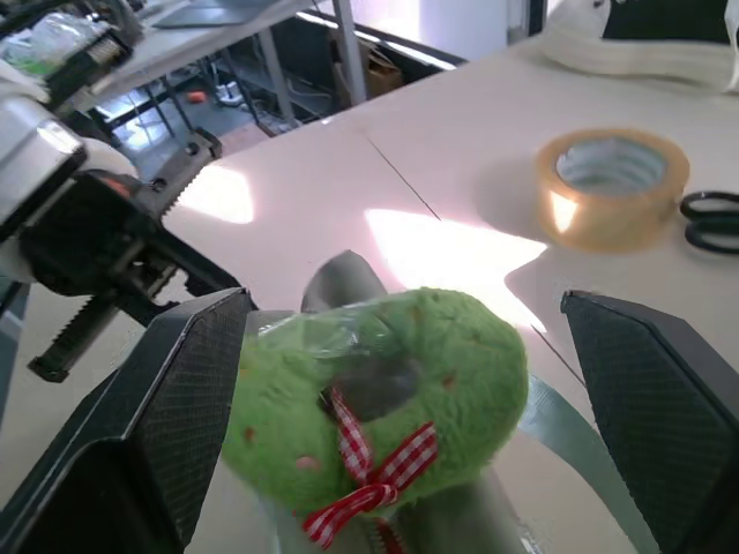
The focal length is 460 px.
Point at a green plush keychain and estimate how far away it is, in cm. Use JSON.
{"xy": [422, 366], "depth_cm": 13.3}
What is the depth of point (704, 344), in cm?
7.0
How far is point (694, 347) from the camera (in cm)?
6.8
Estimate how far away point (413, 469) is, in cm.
11.8
